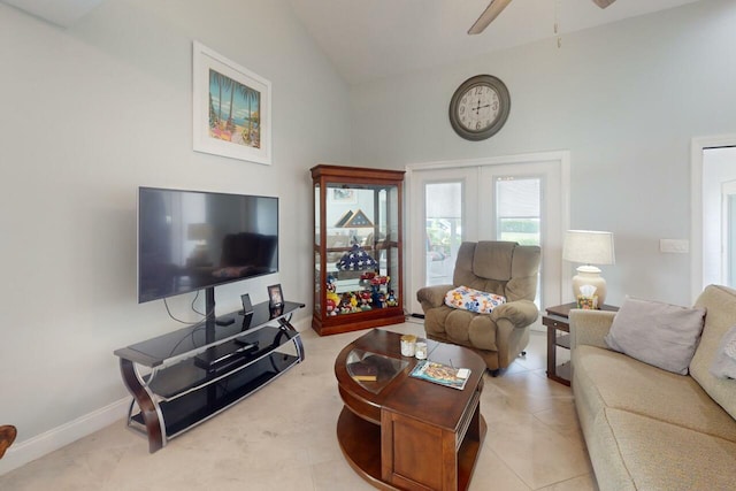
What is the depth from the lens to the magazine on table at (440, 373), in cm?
165.8
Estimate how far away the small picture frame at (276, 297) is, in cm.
280.7
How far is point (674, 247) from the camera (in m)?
2.82
